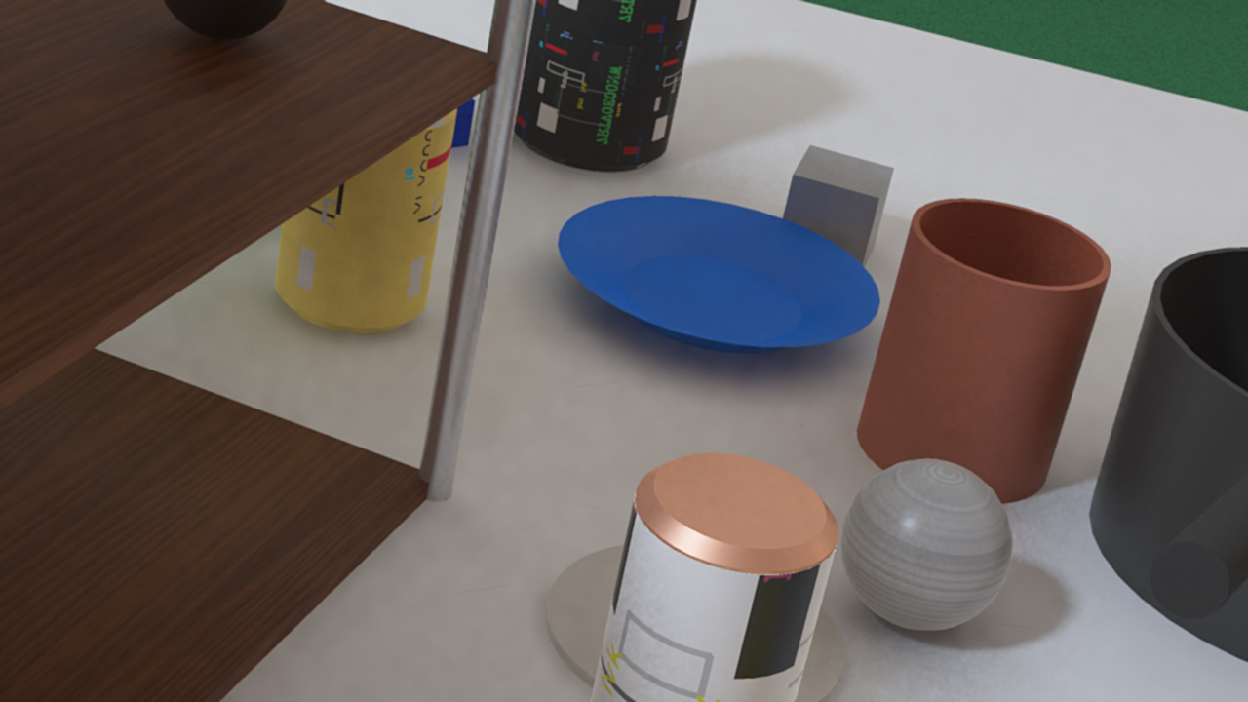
**Question:** Would the plate seen at x=718, y=273 be farther from the viewpoint than the mug seen at x=983, y=342?
A) No
B) Yes
**Answer:** B) Yes

**Question:** what depth is the ball seen at x=926, y=544 at
A) 35.7 centimetres
B) 159.3 centimetres
C) 16.9 centimetres
D) 75.4 centimetres
**Answer:** D) 75.4 centimetres

**Question:** Which one is deeper in the image, point x=1078, y=380 or point x=67, y=587?
A) point x=67, y=587
B) point x=1078, y=380
**Answer:** B) point x=1078, y=380

**Question:** Is the block seen at x=839, y=199 more than 68 centimetres from where the picture was taken?
A) Yes
B) No
**Answer:** A) Yes

**Question:** What depth would a depth sensor at the camera report for point x=600, y=622?
A) 75.1 centimetres
B) 49.9 centimetres
**Answer:** A) 75.1 centimetres

**Question:** Along the viewing direction, how far away is point x=828, y=119?
A) 253.9 centimetres
B) 121.0 centimetres
**Answer:** B) 121.0 centimetres

